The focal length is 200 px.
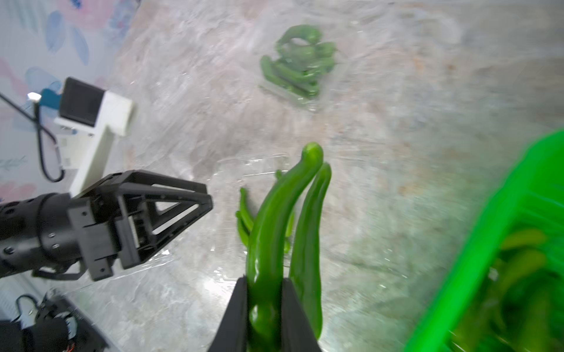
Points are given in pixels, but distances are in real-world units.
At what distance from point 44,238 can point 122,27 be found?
65.1cm

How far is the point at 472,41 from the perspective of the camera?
0.29m

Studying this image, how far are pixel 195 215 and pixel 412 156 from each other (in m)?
0.30

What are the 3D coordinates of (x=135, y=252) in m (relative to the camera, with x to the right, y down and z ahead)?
(-0.119, 0.062, 0.172)

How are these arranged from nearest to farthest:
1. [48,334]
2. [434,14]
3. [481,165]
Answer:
[481,165] < [434,14] < [48,334]

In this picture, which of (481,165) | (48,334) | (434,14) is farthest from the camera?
(48,334)

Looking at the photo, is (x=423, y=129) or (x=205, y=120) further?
(x=205, y=120)

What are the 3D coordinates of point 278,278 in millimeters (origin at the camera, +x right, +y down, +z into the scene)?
(3, 42, 86)

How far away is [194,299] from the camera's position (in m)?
0.34

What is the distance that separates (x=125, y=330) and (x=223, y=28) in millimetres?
605

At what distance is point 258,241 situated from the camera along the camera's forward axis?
91 millimetres

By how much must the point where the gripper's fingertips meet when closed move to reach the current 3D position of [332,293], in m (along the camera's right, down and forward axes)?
(0.086, 0.107, 0.187)

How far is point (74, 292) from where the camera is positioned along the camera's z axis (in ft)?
1.38

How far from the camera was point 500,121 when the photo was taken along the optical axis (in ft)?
0.87

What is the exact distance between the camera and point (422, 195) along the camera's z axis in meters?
0.27

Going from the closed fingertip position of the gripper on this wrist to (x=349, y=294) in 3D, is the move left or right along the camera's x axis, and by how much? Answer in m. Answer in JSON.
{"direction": "right", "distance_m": 0.109}

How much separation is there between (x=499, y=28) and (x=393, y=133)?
0.20 metres

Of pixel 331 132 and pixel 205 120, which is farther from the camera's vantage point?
pixel 205 120

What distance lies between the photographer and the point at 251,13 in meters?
0.43

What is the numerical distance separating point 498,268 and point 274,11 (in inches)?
20.18

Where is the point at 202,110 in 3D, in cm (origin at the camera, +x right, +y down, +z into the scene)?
(-14.5, -12.9, 41.6)

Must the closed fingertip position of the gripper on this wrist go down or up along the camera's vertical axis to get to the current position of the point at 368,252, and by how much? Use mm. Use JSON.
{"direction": "down", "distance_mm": 50}

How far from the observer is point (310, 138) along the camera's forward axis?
1.104 feet

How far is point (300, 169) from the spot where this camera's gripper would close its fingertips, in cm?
6.0

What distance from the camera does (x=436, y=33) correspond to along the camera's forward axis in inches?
12.20

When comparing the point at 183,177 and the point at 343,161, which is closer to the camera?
the point at 343,161

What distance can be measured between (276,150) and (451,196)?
25.8 centimetres
